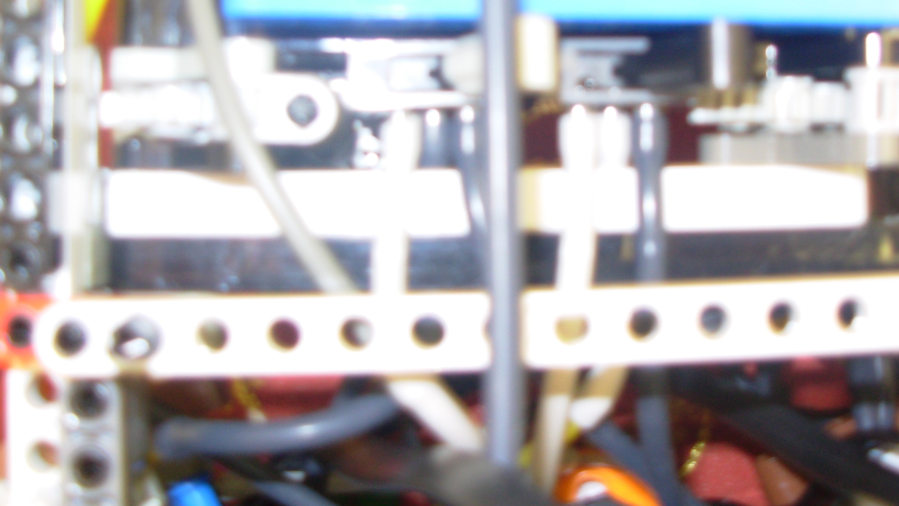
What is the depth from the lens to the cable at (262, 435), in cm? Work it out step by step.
Opposite edges: (153, 444), (396, 415)
Physical size across the line of sight ≈ 3.2 cm
Size in the image = √((396 - 153)² + (444 - 415)²) = 245 px
Focal length ≈ 1430 px
Distance = focal length · physical size / size in the image = 1430 · 3.2 / 245 = 18.7 cm
